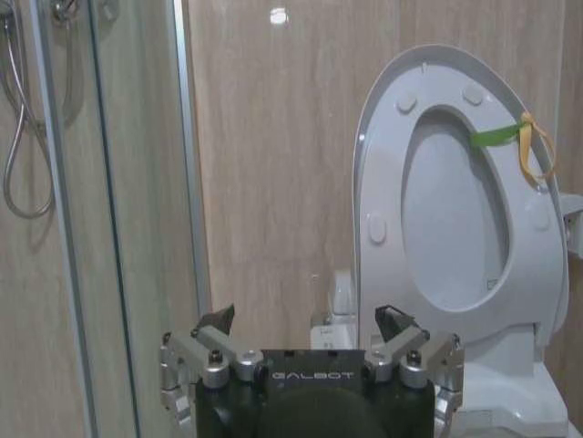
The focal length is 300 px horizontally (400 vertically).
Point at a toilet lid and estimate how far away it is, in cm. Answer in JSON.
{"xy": [460, 246], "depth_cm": 60.1}
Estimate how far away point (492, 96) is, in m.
0.56
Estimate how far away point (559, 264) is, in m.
0.52
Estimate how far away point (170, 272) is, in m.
0.79
